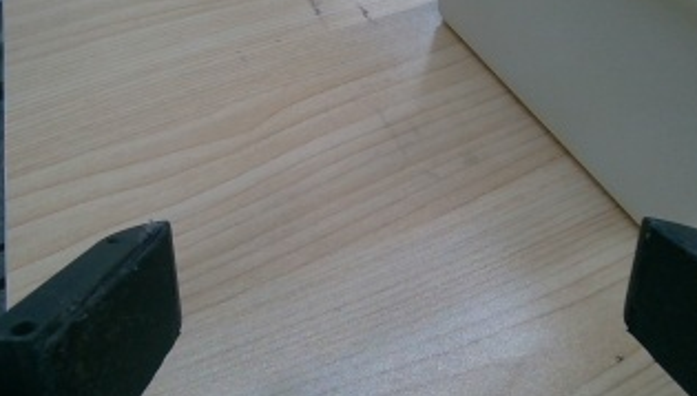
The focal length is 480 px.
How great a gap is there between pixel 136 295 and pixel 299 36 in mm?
182

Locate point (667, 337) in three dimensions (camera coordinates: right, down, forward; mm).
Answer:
(55, 24, 82)

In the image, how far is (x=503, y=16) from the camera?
183mm

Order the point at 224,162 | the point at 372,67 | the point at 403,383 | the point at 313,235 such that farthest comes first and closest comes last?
the point at 372,67, the point at 224,162, the point at 313,235, the point at 403,383

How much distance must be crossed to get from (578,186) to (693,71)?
0.063 meters

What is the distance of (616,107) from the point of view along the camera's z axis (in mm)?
147

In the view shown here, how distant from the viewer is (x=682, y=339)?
0.255ft

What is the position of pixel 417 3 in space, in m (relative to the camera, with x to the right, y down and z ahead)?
(0.034, -0.098, 0.243)

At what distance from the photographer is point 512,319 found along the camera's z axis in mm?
148

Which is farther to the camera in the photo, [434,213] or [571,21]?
[434,213]

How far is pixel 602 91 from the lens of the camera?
0.150 metres

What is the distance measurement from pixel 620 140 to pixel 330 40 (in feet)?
0.444

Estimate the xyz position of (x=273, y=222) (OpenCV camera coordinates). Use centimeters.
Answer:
(-2.7, 0.9, 17.5)

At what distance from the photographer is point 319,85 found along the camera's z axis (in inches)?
8.42

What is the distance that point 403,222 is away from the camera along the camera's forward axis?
171mm

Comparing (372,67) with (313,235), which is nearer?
(313,235)

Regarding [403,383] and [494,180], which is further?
[494,180]

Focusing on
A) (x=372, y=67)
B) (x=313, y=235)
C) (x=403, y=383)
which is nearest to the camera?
(x=403, y=383)

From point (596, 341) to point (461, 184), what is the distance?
0.225ft

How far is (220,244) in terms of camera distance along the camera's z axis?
0.171 metres

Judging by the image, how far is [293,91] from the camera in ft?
0.697

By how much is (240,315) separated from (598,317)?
11.3 centimetres
